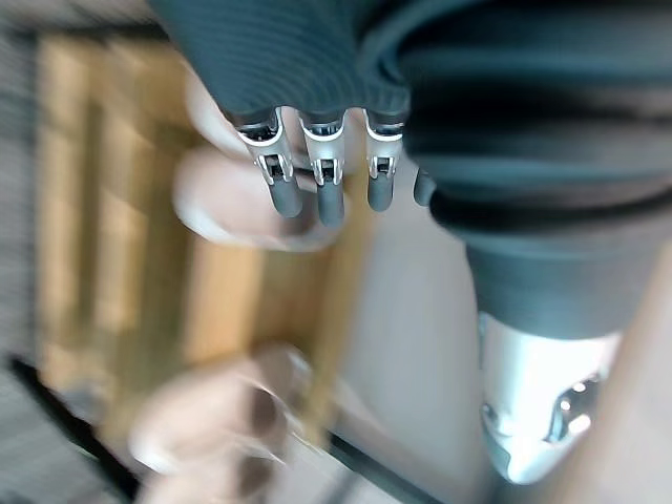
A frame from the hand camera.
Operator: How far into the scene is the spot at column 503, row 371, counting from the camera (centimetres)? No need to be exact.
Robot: ~8 centimetres
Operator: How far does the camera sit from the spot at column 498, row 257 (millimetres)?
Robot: ~62 millimetres
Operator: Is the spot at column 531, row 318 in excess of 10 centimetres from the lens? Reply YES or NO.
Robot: NO
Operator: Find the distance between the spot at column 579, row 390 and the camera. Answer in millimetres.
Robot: ~71 millimetres
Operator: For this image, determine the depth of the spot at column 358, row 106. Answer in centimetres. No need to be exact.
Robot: ~8 centimetres
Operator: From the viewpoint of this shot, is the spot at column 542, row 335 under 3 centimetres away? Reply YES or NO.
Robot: NO
